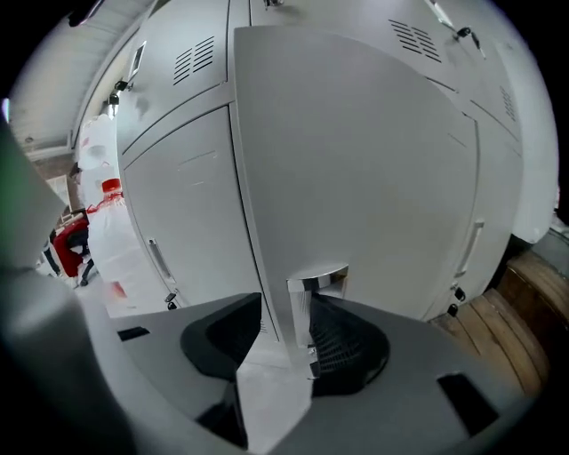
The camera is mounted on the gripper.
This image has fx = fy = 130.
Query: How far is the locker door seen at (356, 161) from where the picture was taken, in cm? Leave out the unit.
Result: 12.3
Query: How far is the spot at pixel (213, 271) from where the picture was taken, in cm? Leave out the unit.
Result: 18.9
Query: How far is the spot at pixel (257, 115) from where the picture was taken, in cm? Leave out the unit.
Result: 10.4
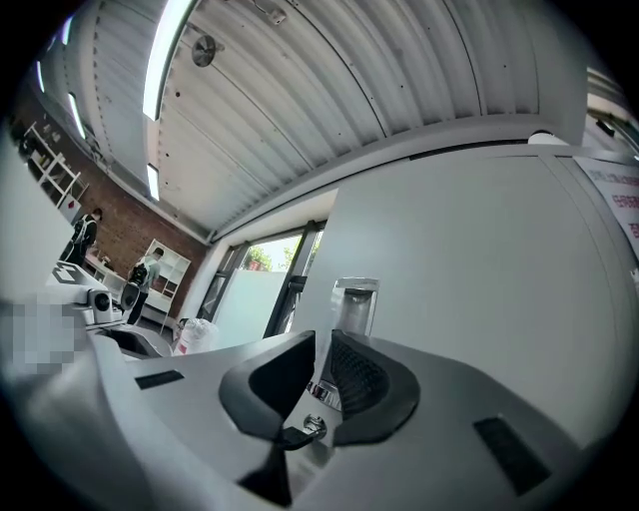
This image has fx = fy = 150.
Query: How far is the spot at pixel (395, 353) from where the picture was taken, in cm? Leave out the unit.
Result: 7.0
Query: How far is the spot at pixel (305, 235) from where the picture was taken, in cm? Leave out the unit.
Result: 151.6
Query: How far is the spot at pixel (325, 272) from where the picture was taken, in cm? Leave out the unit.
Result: 16.9
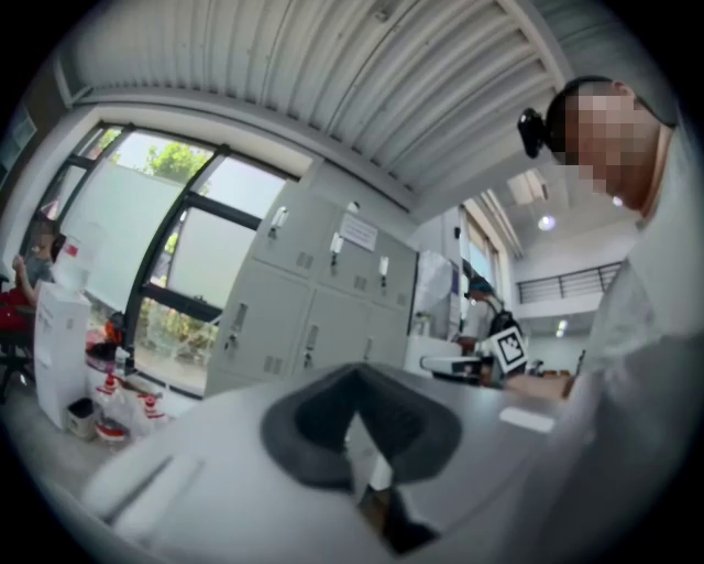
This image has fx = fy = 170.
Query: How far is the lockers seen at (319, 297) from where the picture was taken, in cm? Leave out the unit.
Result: 70.6
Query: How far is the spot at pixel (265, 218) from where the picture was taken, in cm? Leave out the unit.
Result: 64.7
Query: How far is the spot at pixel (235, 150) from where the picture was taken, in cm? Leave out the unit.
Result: 123.4
